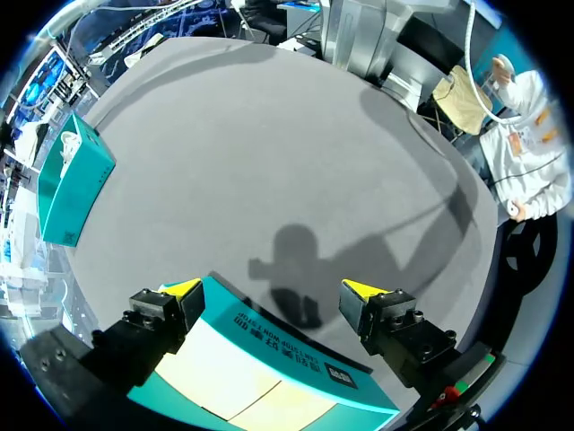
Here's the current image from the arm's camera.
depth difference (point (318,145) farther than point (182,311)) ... 27.6 centimetres.
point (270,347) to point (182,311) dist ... 16.2 centimetres.
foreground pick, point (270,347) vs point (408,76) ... Point (270,347).
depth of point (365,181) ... 33.1 centimetres.
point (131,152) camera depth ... 36.3 centimetres.
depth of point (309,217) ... 31.8 centimetres.
